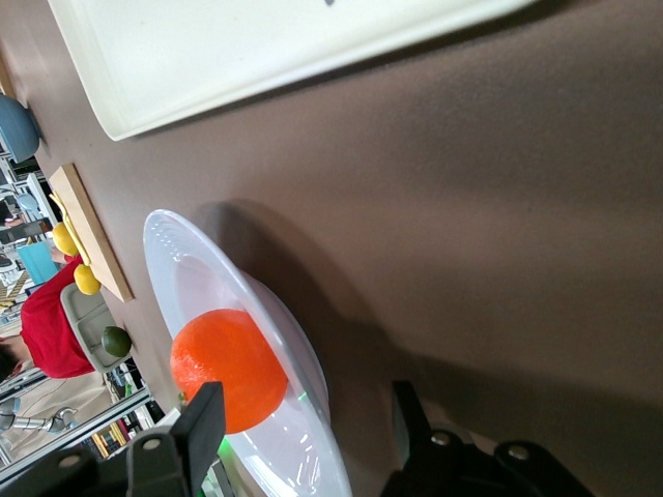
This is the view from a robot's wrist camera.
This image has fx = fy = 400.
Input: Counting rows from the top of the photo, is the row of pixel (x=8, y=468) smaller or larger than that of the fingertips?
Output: larger
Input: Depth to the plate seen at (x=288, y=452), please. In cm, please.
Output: 26.3
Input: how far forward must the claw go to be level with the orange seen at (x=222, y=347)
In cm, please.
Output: 5.3
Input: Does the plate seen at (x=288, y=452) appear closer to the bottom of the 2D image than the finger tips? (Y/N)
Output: Y
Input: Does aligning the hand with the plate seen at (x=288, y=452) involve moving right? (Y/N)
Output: N
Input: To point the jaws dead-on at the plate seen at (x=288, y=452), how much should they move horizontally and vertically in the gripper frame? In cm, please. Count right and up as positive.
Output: (-1.8, -8.5)
